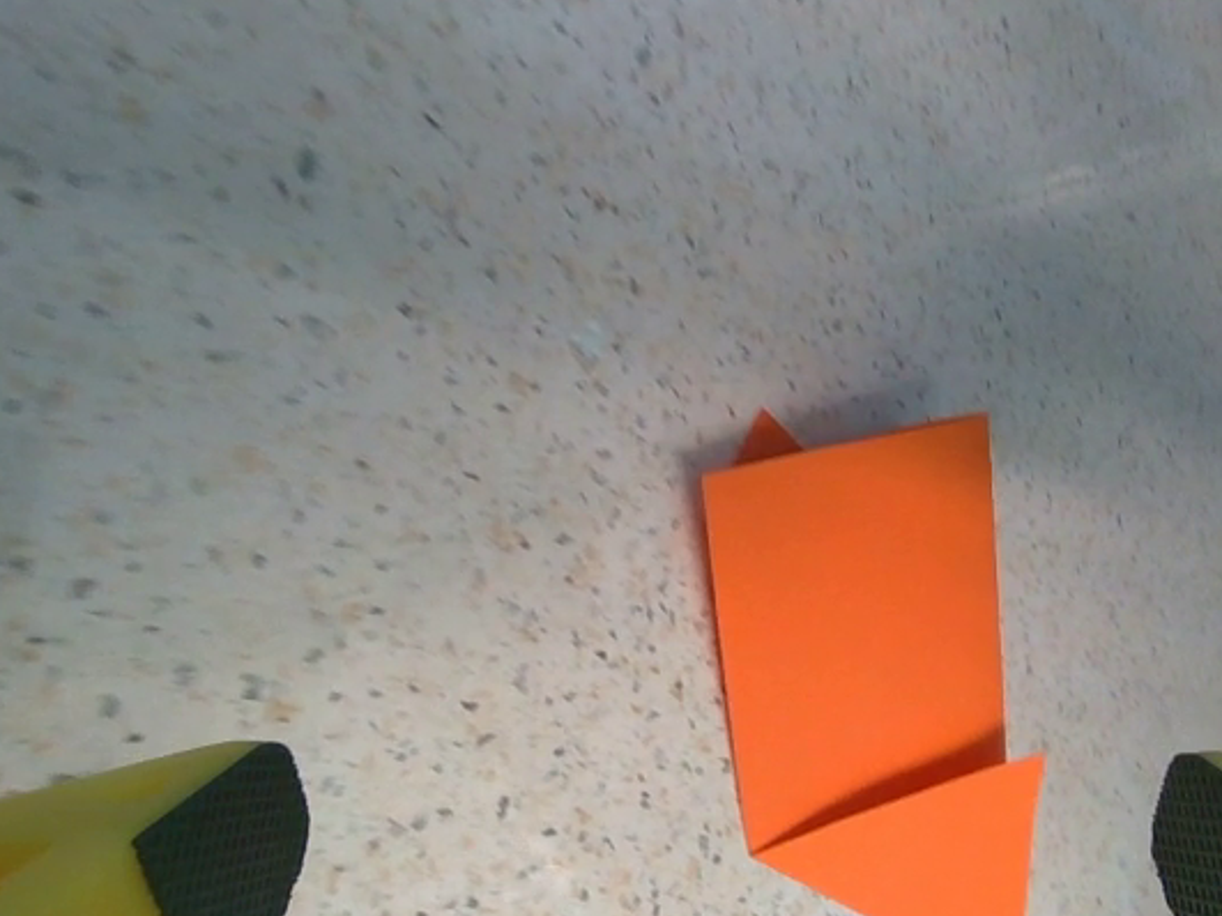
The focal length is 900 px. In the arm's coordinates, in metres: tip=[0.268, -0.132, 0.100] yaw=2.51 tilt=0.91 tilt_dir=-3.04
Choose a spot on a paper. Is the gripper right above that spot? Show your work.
Paper: at (859, 636)
Spot straight below the gripper: (379, 682)
Offset right in the image ~ 0.122 m
Offset up in the image ~ 0.000 m
Image right, in the arm's axes = (cos(yaw), sin(yaw)) = (cos(2.51), sin(2.51)) = (-0.807, 0.590)
Image up, in the arm's axes = (-sin(yaw), cos(yaw)) = (-0.590, -0.807)
Move = offset right * image right + offset up * image up = 0.122 * (-0.807, 0.590) + 0.000 * (-0.590, -0.807) = (-0.098, 0.072) m
Goal = tip + move = (0.268, -0.132) + (-0.098, 0.072) = (0.170, -0.060) m
Length of the move = sqrt((-0.098)**2 + 0.072**2) = 0.122 m
Lined up (within 0.02 m)? 0.122 >= 0.02, so no
